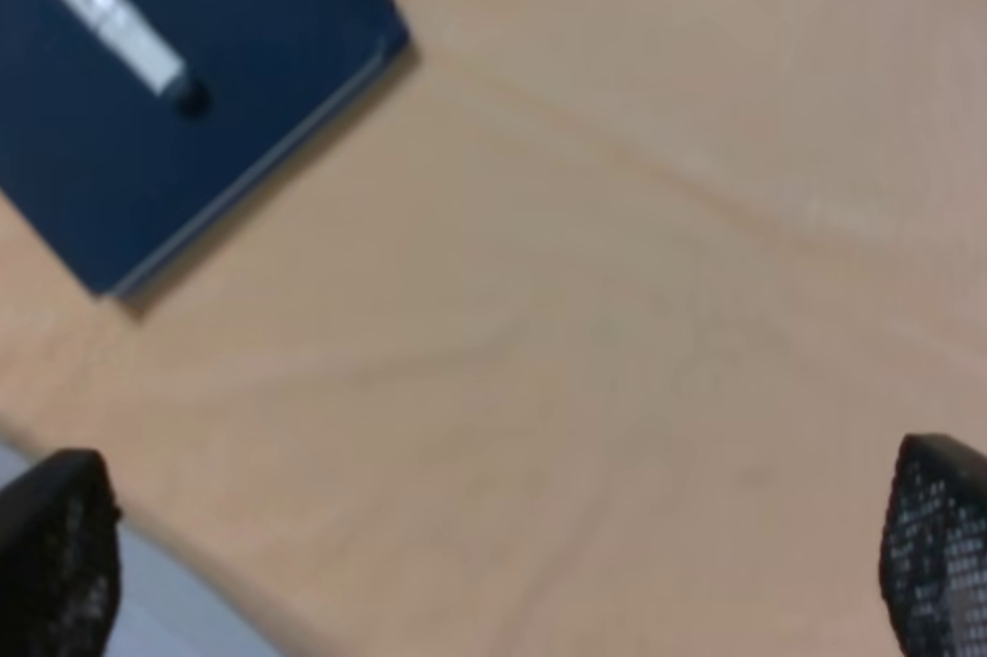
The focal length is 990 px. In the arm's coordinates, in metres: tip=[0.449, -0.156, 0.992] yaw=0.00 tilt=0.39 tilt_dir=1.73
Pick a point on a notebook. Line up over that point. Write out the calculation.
Notebook: at (164, 95)
Spot straight below the gripper: (511, 341)
Offset right in the picture ≈ -0.127 m
Offset up in the picture ≈ 0.092 m
Picture right, in the arm's axes = (cos(yaw), sin(yaw)) = (cos(0.00), sin(0.00)) = (1.000, 0.000)
Picture up, in the arm's axes = (-sin(yaw), cos(yaw)) = (0.000, 1.000)
Move = offset right × picture right + offset up × picture up = -0.127 × (1.000, 0.000) + 0.092 × (0.000, 1.000) = (-0.127, 0.092) m
New position = tip + move = (0.449, -0.156) + (-0.127, 0.092) = (0.322, -0.064) m
Distance to move = √((-0.127)² + 0.092²) = 0.157 m
Lined up already (within 0.02 m)? 0.157 ≥ 0.02, so no
